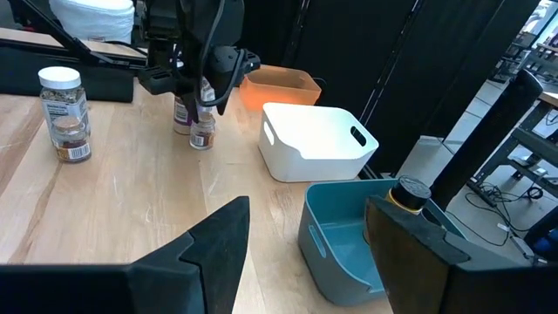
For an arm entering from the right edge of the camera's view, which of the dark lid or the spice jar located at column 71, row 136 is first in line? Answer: the dark lid
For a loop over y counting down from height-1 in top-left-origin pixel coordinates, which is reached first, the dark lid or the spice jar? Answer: the dark lid
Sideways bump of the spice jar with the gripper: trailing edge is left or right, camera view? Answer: right
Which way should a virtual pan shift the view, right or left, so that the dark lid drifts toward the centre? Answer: right
